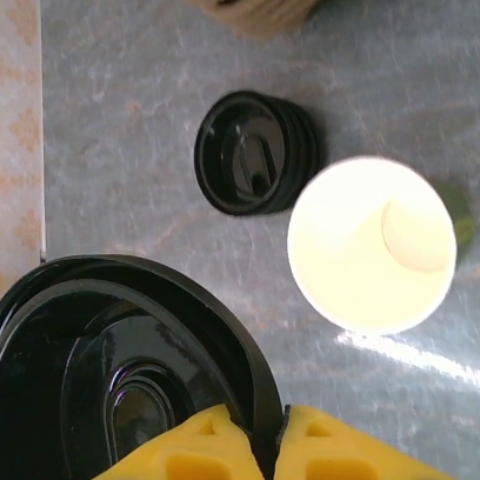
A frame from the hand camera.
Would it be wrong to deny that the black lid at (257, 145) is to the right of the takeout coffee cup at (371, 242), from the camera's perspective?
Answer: no
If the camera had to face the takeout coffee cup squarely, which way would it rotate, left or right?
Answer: right
